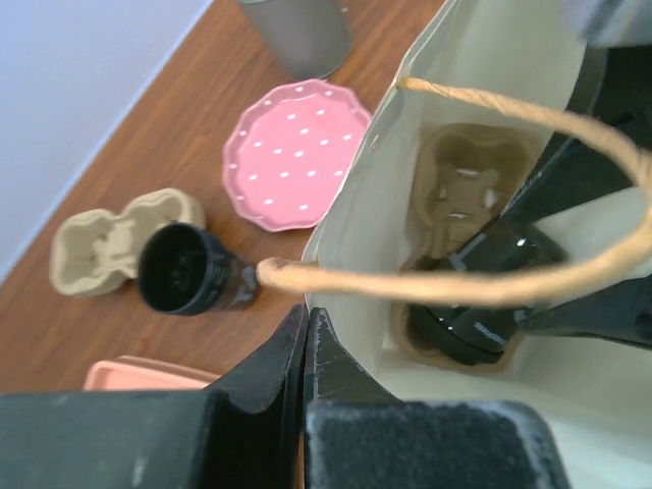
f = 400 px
Looking at the spot at 322,97 and the spot at 450,200, the one further back is the spot at 322,97.
The distance of the spot at 537,203 from the spot at 322,97 is about 37.5 centimetres.
The additional distance from the camera to the spot at 56,209, beyond the spot at 241,129, is 10.9 centimetres.
Measured from the camera, the spot at 537,203 is 18.0 centimetres away.
